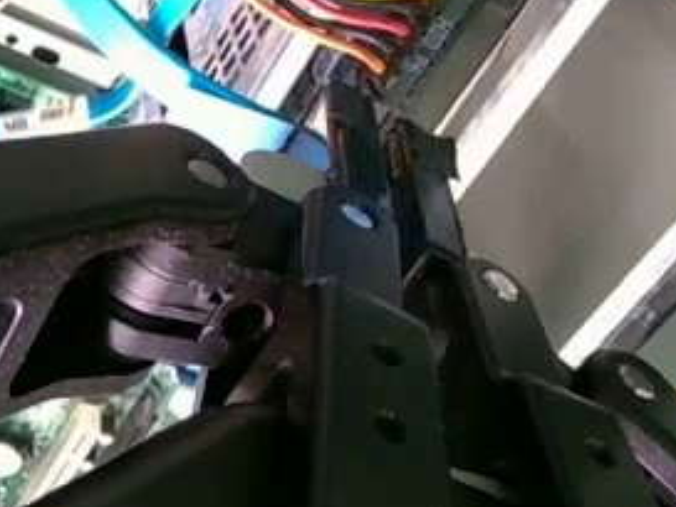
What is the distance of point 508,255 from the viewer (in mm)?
266

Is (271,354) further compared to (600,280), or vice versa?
(600,280)

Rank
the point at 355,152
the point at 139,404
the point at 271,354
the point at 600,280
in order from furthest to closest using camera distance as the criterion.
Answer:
the point at 139,404, the point at 600,280, the point at 355,152, the point at 271,354

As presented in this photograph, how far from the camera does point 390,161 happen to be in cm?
15.5

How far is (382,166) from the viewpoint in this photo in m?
0.140

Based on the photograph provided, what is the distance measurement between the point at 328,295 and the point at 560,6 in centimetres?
9.9

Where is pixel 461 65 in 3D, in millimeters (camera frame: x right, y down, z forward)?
(22, -34, 175)

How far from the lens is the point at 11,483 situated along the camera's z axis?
405mm

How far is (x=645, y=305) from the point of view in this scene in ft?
0.650

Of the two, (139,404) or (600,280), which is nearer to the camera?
(600,280)

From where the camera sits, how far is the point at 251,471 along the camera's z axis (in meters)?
0.082

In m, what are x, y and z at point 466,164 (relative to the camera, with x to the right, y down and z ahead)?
(0.024, -0.017, 0.187)

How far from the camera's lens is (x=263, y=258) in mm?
113

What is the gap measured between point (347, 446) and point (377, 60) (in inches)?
3.83

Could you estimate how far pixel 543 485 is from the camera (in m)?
0.091

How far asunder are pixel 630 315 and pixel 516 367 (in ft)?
0.314

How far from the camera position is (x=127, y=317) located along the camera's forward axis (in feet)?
0.355

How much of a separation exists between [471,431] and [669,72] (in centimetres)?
15.1

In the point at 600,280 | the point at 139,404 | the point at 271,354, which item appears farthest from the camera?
the point at 139,404

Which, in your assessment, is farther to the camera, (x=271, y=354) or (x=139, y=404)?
(x=139, y=404)

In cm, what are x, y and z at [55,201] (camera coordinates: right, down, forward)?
(-2.7, -0.5, 9.2)

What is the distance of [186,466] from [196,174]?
40mm

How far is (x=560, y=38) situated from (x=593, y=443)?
9.8 centimetres
